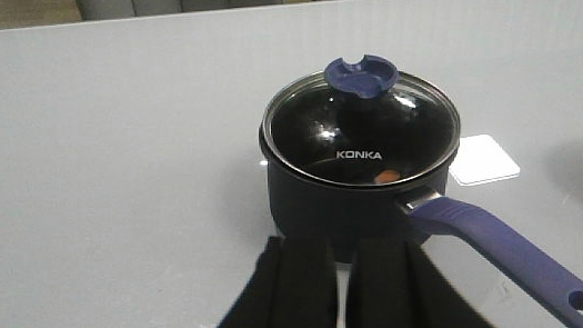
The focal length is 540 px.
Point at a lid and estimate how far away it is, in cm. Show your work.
Location: (361, 125)
Endpoints: (263, 121), (459, 121)
Apparent span = 459 - 263 = 196 px
Actual span ≈ 16.6 cm
Distance from the camera = focal length · actual span / apparent span = 540 · 16.6 / 196 = 45.7 cm
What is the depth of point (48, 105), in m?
0.66
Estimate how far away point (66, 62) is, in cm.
74.9
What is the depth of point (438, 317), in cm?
8.8
